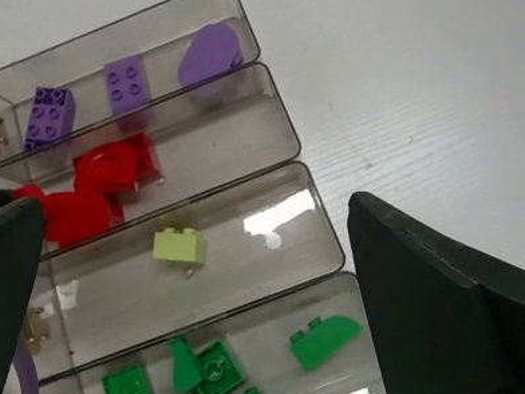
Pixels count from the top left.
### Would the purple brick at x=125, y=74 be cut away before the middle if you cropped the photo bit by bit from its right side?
no

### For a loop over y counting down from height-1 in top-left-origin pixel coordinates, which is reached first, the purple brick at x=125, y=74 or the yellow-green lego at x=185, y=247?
the yellow-green lego

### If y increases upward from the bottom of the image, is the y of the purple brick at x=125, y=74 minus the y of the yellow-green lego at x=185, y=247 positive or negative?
positive

